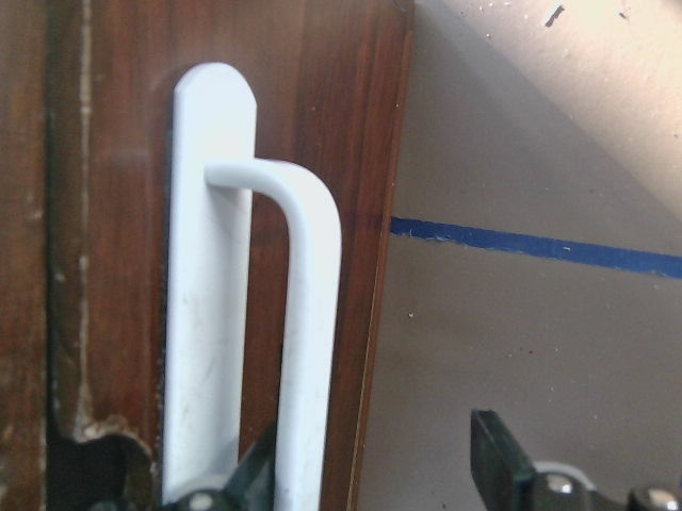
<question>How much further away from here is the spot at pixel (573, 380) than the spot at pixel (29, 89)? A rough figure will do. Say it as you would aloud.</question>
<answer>fifteen centimetres</answer>
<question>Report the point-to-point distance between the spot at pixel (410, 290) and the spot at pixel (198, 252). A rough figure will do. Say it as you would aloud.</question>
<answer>seventeen centimetres</answer>
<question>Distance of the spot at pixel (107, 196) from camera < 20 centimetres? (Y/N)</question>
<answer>Y</answer>
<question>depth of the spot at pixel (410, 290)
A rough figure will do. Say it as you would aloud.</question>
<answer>twenty-seven centimetres</answer>
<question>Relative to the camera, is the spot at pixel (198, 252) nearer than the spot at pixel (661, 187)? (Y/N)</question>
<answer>Y</answer>
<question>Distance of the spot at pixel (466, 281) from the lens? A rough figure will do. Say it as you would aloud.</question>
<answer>twenty-six centimetres</answer>
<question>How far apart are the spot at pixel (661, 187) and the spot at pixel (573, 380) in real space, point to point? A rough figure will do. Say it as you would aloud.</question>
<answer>ten centimetres</answer>
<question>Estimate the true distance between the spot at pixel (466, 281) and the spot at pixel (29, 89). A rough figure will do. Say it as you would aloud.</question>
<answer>twenty-one centimetres</answer>
